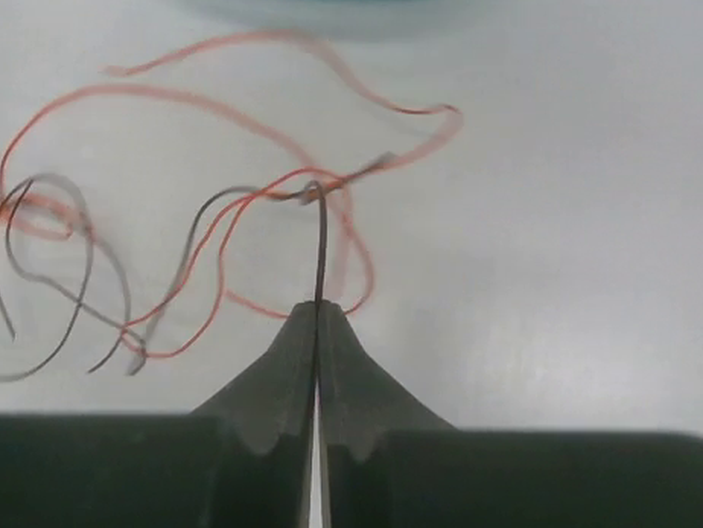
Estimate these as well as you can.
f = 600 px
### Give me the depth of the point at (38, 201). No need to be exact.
374 millimetres

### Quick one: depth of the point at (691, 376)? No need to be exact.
312 millimetres

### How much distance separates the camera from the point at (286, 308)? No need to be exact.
344 millimetres

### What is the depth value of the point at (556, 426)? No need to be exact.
317 millimetres

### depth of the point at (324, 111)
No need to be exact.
355 millimetres

